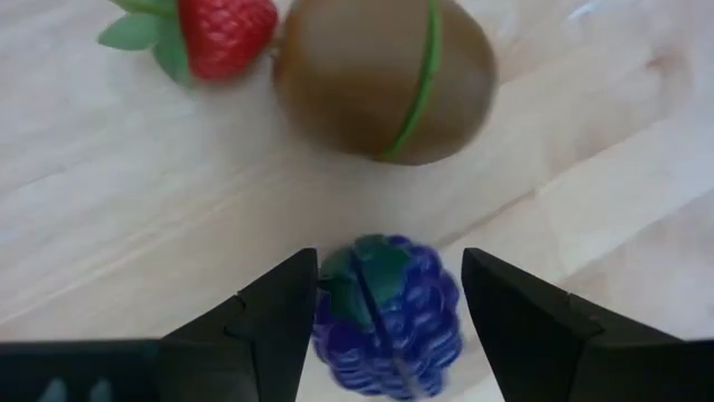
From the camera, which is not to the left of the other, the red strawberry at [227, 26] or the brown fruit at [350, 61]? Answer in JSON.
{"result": "the brown fruit"}
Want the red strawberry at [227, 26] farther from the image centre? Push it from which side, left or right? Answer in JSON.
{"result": "right"}
